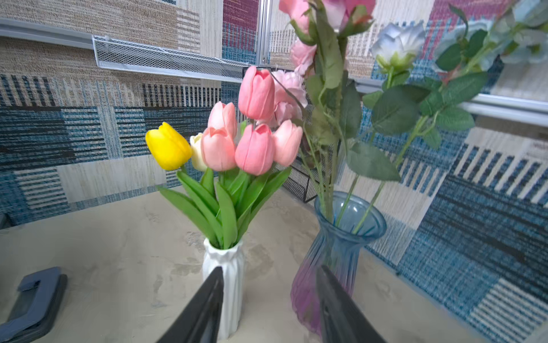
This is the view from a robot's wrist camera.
Along the image's vertical axis, the stem at pixel (345, 205) is displaced from the white ribbed vase at pixel (229, 259) in this direction: up.
to line up with the gripper, the stem at pixel (345, 205) should go in the frame to the left.
The correct sideways move for the gripper to avoid the white ribbed vase at pixel (229, 259) is to the right.
